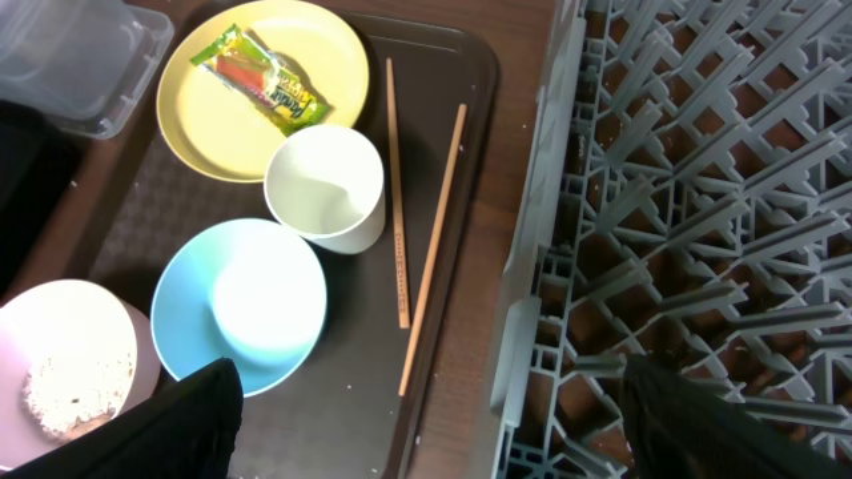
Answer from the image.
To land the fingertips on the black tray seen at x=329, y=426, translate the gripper 0.066 meters left, 0.178 meters down and 0.150 meters forward.
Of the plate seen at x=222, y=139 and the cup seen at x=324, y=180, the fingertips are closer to the cup.
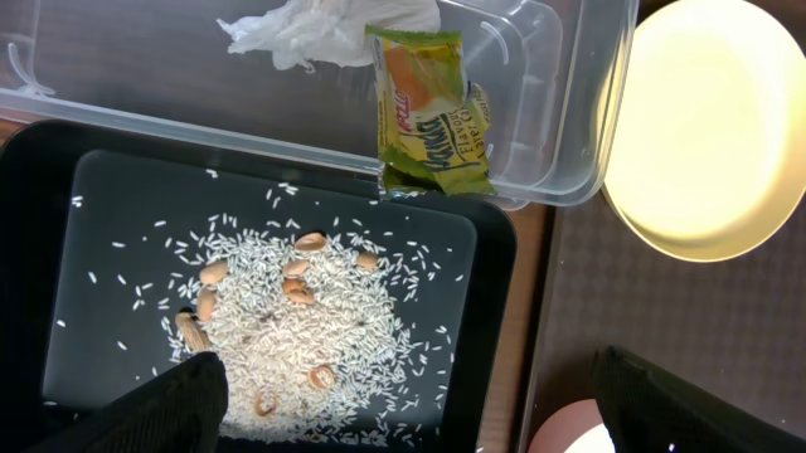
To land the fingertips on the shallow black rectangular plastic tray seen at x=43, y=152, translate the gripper 0.187 meters left, 0.015 meters up and 0.134 meters forward.
